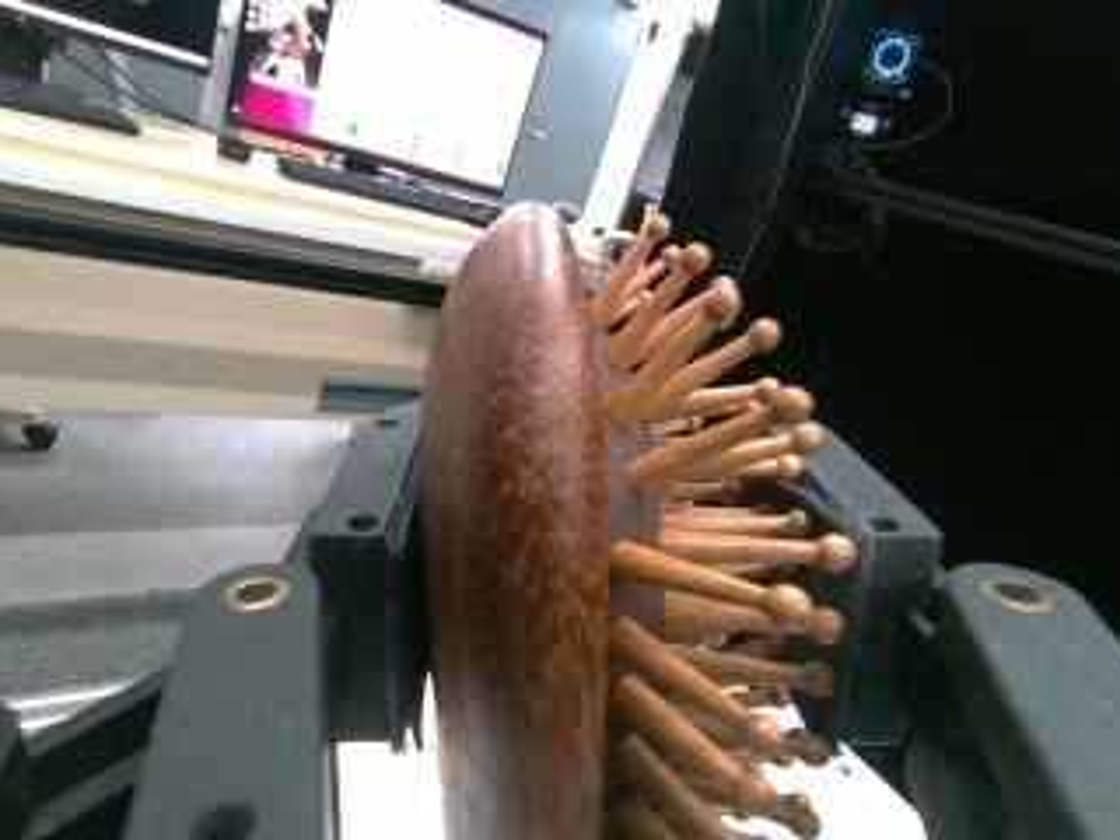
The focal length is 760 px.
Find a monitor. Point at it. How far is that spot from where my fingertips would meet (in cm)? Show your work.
Where the fingertips would meet: at (581, 463), depth ≈ 11.2 cm
Monitor: at (390, 82), depth ≈ 152.3 cm
Ahead = object depth − fingertip depth = 152.3 − 11.2 = 141.1 cm
Right of the fingertips ≈ -25.1 cm
Down from the fingertips ≈ -68.4 cm
Straight-line distance = √(ahead² + right² + down²) = √(141.1² + (-25.1)² + (-68.4)²) = 158.8 cm
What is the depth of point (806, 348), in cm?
143.2
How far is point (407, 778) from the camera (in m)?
0.395
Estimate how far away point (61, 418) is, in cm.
174.8
